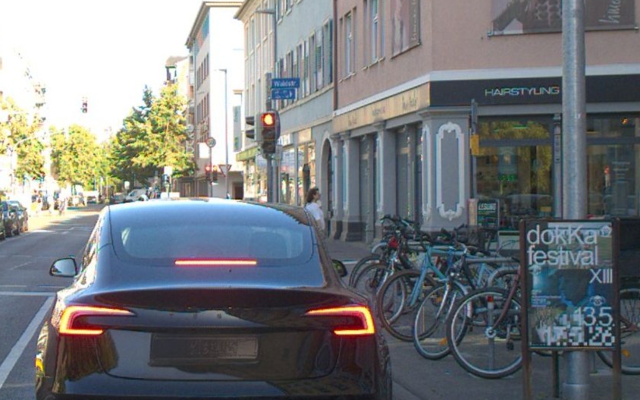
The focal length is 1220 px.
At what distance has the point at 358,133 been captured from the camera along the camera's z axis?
3674 cm

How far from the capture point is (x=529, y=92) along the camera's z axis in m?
27.3

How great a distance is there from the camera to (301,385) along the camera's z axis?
5692mm

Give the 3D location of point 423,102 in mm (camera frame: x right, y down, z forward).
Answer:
(2350, -2142, 28613)

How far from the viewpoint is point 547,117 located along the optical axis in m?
27.7

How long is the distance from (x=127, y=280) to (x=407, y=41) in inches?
980

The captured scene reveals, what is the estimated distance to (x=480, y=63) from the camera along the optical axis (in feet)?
90.9

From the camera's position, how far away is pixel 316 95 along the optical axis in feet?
145

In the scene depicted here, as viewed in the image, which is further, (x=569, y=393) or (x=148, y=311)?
(x=569, y=393)

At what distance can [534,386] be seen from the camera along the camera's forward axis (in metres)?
8.76

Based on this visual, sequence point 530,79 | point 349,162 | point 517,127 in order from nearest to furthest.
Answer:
point 530,79 < point 517,127 < point 349,162

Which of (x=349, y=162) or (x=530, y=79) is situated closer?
(x=530, y=79)

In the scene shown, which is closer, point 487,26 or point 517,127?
point 487,26

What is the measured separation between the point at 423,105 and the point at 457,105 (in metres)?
1.12

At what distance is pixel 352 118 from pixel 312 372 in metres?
31.4

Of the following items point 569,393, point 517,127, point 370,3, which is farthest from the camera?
point 370,3

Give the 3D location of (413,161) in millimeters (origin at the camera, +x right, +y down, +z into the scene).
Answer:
(2273, -914, 30705)

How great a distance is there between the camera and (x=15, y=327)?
13.7 meters

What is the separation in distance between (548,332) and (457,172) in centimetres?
1901

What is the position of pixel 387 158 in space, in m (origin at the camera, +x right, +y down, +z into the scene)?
(1.75, -1.06, 32.90)

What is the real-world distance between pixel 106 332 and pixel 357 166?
32134 mm

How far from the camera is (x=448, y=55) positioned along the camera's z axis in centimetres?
2785

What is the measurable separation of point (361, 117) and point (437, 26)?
7996 mm
